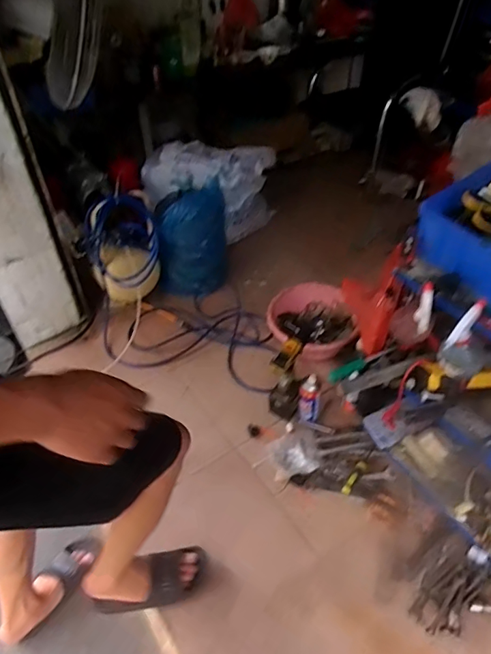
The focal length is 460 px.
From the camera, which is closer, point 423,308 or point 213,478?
point 423,308

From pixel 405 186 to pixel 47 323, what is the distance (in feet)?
5.703

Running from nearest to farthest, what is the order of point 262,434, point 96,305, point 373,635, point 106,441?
1. point 106,441
2. point 373,635
3. point 262,434
4. point 96,305

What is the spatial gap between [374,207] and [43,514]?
205.8 centimetres

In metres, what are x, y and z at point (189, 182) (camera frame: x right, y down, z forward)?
(-0.195, -0.506, 1.622)

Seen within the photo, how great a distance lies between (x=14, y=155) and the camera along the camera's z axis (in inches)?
49.97

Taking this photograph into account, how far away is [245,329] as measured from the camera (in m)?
1.684

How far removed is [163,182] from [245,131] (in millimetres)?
702

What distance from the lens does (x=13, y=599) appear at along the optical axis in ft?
3.392

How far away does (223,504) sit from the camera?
50.32 inches

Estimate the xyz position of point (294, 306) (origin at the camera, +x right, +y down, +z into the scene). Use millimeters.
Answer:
(183, -74, 1710)

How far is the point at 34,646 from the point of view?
110.0 centimetres

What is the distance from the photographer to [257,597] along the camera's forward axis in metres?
1.077

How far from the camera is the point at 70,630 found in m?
1.122

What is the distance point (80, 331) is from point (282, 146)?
136.3cm

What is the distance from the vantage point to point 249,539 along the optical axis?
1200mm

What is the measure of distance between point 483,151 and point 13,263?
1.385 m

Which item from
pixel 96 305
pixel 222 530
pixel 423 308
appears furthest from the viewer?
pixel 96 305

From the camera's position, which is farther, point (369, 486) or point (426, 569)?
point (369, 486)

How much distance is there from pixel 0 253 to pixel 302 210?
4.214 ft

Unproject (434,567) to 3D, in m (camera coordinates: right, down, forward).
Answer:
(0.450, 0.572, 1.100)

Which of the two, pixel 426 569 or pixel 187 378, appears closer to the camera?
pixel 426 569

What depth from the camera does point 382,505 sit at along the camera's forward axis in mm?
1194
